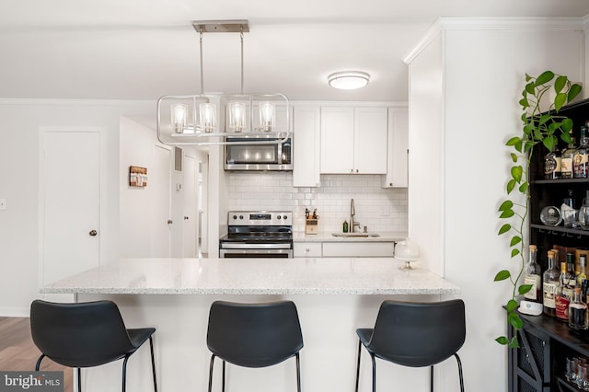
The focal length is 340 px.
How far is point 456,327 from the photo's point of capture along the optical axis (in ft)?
5.15

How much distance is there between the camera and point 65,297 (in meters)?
3.80

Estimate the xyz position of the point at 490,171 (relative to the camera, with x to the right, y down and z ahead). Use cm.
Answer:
(116, -14, 203)

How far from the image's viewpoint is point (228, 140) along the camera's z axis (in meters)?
3.85

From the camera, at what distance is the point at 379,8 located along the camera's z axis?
1.90 m

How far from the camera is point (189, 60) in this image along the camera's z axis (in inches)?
104

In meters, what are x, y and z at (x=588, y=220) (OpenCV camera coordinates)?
(1.40, 0.12, 1.63)

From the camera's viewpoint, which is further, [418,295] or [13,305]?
[13,305]

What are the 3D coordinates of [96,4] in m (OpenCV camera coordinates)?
(-1.08, -1.04, 1.86)

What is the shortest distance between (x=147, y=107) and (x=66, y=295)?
90.1 inches

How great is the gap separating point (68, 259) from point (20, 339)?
894 millimetres

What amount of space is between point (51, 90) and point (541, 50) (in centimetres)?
422

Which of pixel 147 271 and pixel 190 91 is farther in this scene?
pixel 190 91

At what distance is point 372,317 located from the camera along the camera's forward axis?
2021 millimetres

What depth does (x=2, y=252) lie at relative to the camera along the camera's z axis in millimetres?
3848

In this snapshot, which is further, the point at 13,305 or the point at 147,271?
the point at 13,305

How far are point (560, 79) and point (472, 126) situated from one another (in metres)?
0.45

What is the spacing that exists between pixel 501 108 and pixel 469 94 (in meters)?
0.20

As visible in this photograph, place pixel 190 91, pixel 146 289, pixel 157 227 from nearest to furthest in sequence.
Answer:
pixel 146 289 < pixel 190 91 < pixel 157 227

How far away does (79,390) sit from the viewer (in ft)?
6.20

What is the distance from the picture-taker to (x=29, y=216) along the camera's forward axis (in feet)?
12.6

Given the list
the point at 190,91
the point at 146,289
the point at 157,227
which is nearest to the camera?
the point at 146,289

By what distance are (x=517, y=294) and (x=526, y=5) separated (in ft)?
5.34
